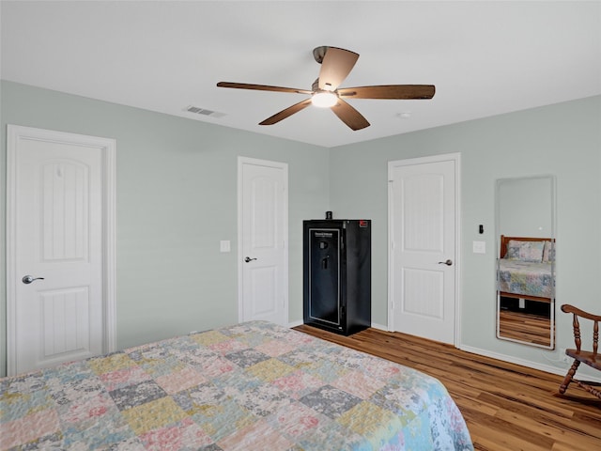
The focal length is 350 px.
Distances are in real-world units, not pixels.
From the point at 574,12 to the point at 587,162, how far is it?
1650 millimetres

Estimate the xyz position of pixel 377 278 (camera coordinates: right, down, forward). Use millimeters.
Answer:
(982, 673, 4441)

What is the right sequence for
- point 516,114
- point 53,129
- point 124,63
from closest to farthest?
1. point 124,63
2. point 53,129
3. point 516,114

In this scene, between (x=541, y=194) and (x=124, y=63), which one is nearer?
(x=124, y=63)

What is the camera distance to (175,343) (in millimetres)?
2188

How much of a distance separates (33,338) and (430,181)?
3.97 m

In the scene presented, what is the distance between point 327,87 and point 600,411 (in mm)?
2944

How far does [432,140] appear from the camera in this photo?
389 cm

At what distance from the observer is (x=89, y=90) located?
9.15 feet

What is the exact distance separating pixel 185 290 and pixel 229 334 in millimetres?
1319

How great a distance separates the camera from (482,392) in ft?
9.16

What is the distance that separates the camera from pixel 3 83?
2.54 meters

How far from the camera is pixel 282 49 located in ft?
6.95

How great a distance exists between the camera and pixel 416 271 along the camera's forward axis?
13.4 ft

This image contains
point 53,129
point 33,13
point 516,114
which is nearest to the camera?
point 33,13

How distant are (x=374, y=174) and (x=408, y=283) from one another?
4.62 ft

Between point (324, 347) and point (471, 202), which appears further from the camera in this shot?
point (471, 202)

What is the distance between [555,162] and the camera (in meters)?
3.10

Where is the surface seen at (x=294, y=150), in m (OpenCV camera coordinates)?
(-0.08, -0.97, 4.54)

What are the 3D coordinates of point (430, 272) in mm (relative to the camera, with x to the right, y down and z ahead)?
(1470, 536, 3959)

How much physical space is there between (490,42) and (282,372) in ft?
7.21

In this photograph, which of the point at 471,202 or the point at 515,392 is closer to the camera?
the point at 515,392

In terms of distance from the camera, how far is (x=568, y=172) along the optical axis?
3.03 meters
